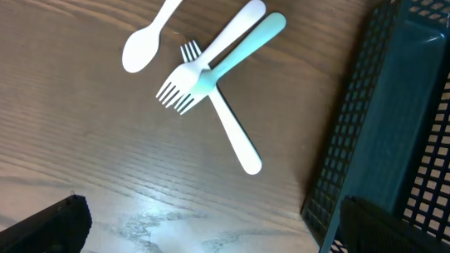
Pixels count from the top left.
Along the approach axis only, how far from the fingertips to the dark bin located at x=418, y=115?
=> 20.9 centimeters
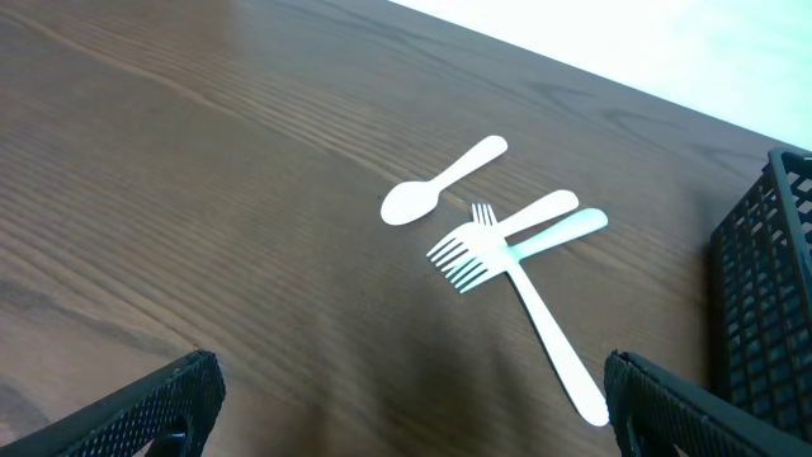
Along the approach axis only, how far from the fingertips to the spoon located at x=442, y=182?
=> 24.7 centimeters
